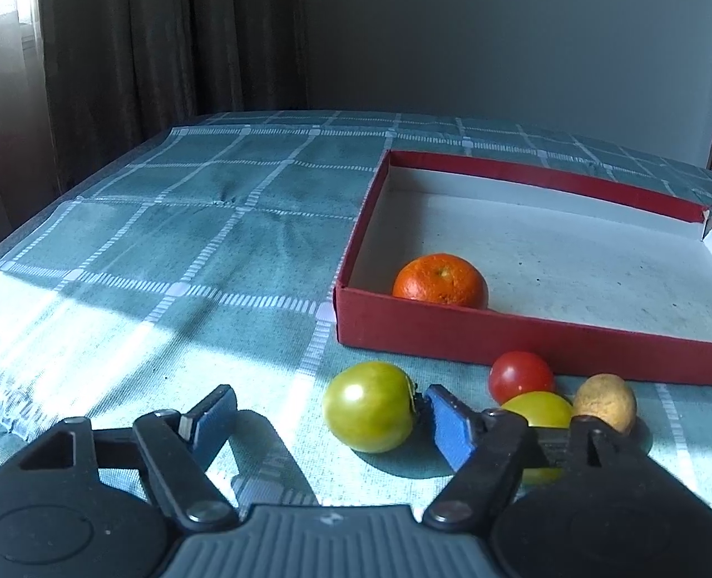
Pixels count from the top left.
**Question:** Estimate depth: the spot at (213,348).
A: 104 mm B: 617 mm C: 188 mm D: 341 mm
**Answer:** C: 188 mm

**Question:** Does the camera see the spot at (85,556) from a shorter distance than the spot at (240,158)?
A: No B: Yes
**Answer:** B: Yes

**Question:** What's the depth to the spot at (49,18)?
A: 861 mm B: 231 mm C: 446 mm
**Answer:** C: 446 mm

**Question:** What's the distance between the spot at (213,348) and the spot at (85,556)?
A: 246 mm B: 57 mm C: 92 mm D: 151 mm
**Answer:** D: 151 mm

**Question:** which is deeper the spot at (367,477) or the spot at (105,110)
A: the spot at (105,110) B: the spot at (367,477)
**Answer:** A: the spot at (105,110)

**Question:** From the camera, how far is the spot at (505,98)?
A: 675 mm B: 1023 mm
**Answer:** B: 1023 mm

**Question:** Could you work out the distance between the spot at (49,18) and the spot at (240,158)?
A: 806 mm B: 520 mm
**Answer:** B: 520 mm

